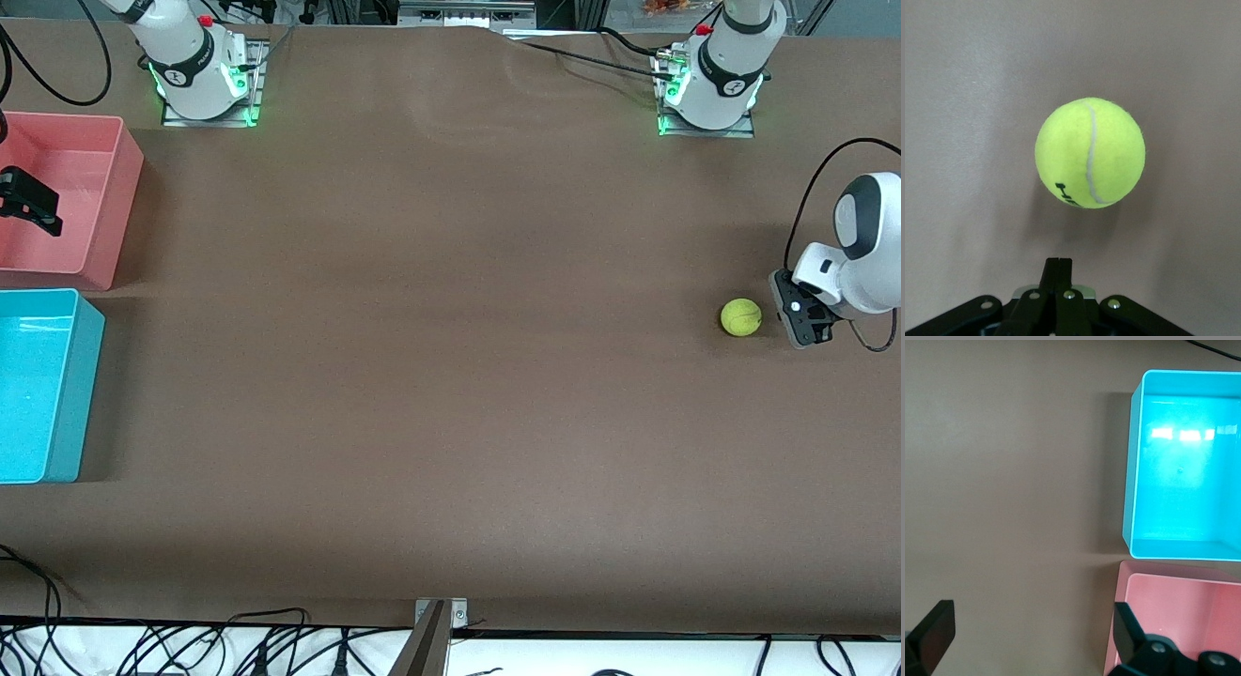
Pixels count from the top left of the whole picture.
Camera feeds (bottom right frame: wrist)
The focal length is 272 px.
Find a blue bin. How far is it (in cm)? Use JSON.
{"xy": [1193, 473], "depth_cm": 55.7}
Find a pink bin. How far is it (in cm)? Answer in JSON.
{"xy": [1179, 619], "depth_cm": 59.9}
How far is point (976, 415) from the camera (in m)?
0.54
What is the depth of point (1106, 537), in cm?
57.9
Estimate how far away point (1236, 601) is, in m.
0.53
